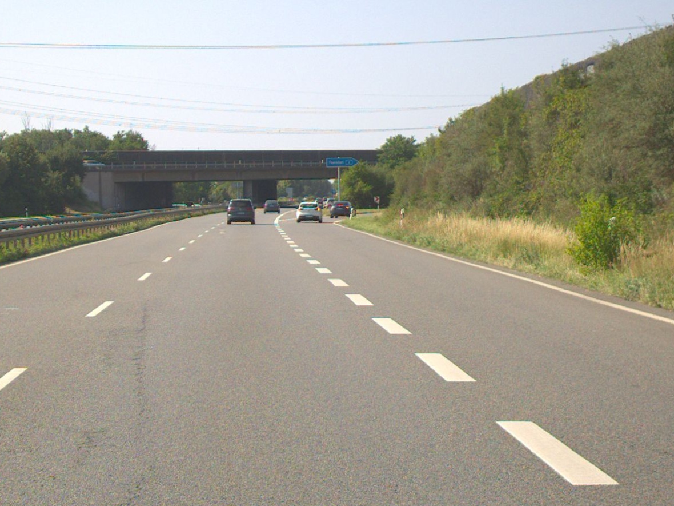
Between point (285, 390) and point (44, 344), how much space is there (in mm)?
5676

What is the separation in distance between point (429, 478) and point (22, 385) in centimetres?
601

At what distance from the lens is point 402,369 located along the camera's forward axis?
18.1 metres

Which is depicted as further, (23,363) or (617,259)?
(617,259)

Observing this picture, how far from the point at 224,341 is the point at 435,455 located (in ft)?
30.8

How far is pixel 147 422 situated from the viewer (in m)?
13.6

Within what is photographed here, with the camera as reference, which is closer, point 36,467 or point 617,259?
point 36,467

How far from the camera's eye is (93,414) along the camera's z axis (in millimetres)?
14061

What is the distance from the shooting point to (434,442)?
41.2ft

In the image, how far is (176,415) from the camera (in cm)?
1407

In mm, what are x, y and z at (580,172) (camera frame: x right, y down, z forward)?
(8190, -2678, 66399)

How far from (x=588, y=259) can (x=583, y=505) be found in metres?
28.5

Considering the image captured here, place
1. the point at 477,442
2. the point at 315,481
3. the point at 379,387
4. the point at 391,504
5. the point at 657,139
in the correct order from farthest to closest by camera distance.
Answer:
the point at 657,139, the point at 379,387, the point at 477,442, the point at 315,481, the point at 391,504

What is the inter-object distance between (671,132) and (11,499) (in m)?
41.6

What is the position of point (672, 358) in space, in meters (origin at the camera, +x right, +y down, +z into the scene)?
(3.31, 1.03, 19.50)

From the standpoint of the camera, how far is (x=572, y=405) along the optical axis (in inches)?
578

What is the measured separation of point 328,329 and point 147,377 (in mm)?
6769

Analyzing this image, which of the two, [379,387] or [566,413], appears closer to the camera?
[566,413]

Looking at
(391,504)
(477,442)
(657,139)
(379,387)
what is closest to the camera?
(391,504)

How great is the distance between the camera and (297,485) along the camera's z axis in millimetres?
10552

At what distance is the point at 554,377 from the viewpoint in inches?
685

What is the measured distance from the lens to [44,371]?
1743 cm

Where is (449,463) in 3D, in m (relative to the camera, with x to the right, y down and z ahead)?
(0.66, 1.23, 11.58)
